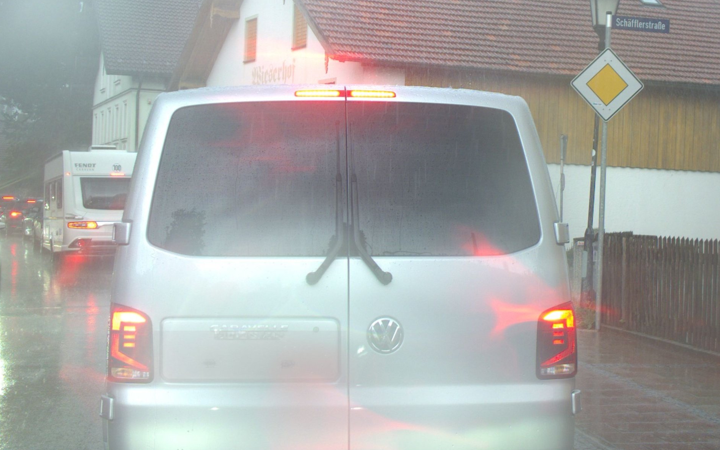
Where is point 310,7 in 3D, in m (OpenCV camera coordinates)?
(-1.35, -5.83, 35.11)

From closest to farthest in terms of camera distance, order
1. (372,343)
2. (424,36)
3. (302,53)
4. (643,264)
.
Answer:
(372,343) → (643,264) → (424,36) → (302,53)

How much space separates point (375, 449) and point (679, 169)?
3009 centimetres

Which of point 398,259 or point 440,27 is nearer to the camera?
point 398,259

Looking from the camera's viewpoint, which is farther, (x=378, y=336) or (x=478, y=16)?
(x=478, y=16)

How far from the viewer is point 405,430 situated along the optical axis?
184 inches

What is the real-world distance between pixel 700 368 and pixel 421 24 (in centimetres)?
2205

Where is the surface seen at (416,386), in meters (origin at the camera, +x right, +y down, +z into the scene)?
(0.20, 0.58, 4.71)

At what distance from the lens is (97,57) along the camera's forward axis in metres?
66.4

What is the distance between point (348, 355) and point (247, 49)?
3542 cm

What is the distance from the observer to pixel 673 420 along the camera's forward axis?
8.53 m

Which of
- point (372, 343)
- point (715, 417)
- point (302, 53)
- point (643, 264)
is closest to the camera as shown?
point (372, 343)

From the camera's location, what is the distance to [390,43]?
102 feet

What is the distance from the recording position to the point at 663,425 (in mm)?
8367

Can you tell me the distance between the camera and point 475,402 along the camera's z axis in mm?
4715

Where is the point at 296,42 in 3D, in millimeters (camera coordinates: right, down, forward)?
(-1741, -4971, 35660)

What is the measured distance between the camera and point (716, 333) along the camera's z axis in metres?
11.8

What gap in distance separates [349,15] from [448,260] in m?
27.8

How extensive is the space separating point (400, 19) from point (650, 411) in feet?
79.8

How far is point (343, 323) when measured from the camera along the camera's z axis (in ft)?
15.4

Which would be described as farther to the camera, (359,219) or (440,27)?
(440,27)

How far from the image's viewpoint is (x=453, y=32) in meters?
32.4

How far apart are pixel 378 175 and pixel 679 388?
5921 mm
